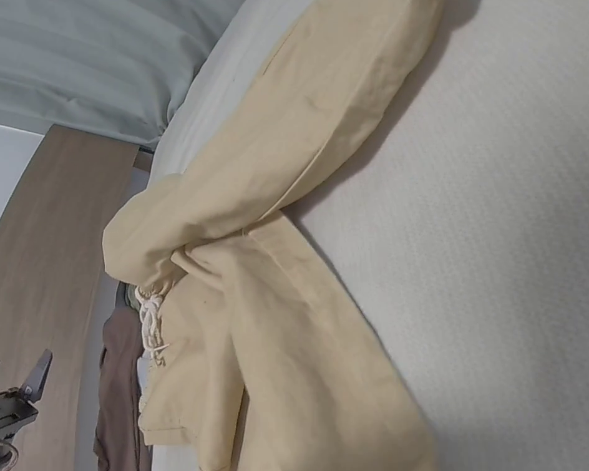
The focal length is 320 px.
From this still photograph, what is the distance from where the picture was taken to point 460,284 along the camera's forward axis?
9.3cm

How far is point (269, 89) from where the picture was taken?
27.0 cm

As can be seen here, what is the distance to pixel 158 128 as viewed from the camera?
1325 millimetres

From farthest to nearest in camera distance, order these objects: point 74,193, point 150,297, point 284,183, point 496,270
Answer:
point 74,193
point 150,297
point 284,183
point 496,270

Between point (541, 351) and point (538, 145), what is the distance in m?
0.063

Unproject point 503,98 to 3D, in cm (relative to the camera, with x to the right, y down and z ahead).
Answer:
(7.1, -5.2, 10.1)

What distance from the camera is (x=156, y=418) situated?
9.70 inches

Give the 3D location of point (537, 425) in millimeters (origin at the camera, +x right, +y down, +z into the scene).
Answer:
(61, 44, 57)

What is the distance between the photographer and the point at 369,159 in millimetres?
153

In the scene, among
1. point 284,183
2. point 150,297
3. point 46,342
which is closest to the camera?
point 284,183

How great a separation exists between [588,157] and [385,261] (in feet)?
0.256

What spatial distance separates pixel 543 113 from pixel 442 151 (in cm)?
3.9

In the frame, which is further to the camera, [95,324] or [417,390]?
[95,324]

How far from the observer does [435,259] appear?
0.104m

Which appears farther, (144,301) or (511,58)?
(144,301)

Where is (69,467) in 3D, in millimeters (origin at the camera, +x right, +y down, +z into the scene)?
(-620, 557, 612)

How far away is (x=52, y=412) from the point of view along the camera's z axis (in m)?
0.682

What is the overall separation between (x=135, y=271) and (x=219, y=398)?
157 millimetres

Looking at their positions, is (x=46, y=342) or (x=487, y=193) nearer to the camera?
(x=487, y=193)

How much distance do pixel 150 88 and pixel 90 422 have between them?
1160 mm

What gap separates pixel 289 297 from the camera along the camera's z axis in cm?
14.5

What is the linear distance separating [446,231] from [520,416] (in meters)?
0.064

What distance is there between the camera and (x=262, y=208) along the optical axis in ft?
0.589
